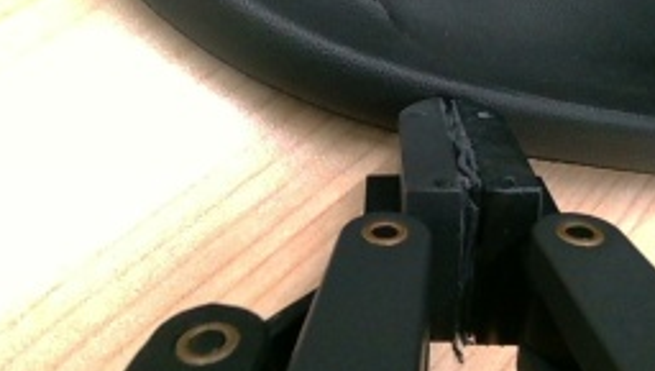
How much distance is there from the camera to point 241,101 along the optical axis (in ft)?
0.38

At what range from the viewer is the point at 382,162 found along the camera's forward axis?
4.74 inches

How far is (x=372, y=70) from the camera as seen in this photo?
9.2cm

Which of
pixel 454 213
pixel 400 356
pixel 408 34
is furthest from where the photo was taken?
pixel 408 34

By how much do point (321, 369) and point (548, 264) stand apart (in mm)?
31

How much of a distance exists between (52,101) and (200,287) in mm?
45

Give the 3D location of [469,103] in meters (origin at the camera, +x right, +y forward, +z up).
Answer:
(0.025, 0.095, 0.014)

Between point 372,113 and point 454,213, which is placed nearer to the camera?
point 454,213

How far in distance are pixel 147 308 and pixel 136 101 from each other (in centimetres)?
4.0

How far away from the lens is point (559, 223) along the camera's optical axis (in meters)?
0.07

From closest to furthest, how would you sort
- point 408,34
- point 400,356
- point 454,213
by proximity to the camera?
point 400,356 → point 454,213 → point 408,34

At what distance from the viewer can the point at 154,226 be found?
4.37 inches

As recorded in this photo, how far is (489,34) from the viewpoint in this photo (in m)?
0.11

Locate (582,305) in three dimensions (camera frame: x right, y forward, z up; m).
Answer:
(0.028, 0.059, -0.013)

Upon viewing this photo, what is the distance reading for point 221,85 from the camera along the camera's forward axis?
0.12m

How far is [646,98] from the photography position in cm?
10.5

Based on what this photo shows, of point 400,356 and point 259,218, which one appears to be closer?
point 400,356

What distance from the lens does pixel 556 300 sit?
0.211ft

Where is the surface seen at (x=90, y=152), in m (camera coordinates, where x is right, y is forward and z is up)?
(-0.044, 0.111, 0.007)

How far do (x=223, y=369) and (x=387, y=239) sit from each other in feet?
0.09

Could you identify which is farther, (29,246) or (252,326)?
(29,246)

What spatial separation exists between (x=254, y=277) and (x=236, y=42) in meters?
0.05
